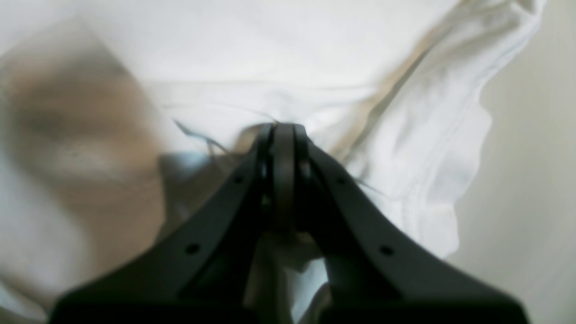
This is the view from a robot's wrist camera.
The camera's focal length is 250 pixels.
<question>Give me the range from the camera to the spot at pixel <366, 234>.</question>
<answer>approximately 6.2 cm</answer>
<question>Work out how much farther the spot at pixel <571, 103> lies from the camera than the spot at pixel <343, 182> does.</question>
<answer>approximately 6.4 cm</answer>
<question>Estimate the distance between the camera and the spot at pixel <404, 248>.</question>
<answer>approximately 5.8 cm</answer>
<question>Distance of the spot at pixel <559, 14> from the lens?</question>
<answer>approximately 14.8 cm</answer>
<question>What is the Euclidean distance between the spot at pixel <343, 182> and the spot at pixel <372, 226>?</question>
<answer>approximately 2.2 cm</answer>
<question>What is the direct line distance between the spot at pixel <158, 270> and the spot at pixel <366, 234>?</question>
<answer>approximately 4.8 cm</answer>
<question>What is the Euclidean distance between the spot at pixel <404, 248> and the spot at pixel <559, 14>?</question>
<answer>approximately 20.1 cm</answer>
